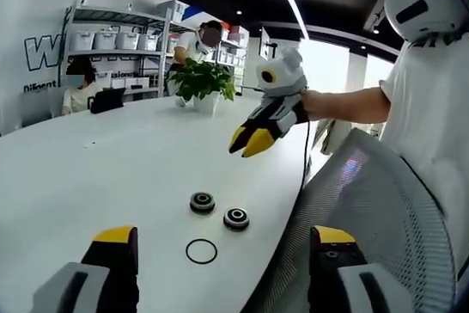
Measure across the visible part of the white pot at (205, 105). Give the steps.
Actual size ~ 12.7 cm
Opposite edges: (194, 103), (216, 103)
Apparent size = 216 - 194 = 22 px
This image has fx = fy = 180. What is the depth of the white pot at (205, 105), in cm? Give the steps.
Distance = focal length * actual size / apparent size = 180 * 12.7 / 22 = 103.9 cm
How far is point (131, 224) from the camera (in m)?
0.240
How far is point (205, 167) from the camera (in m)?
0.449
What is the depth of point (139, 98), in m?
2.669
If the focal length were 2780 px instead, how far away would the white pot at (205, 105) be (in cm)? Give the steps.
Distance = focal length * actual size / apparent size = 2780 * 12.7 / 22 = 1604.8 cm
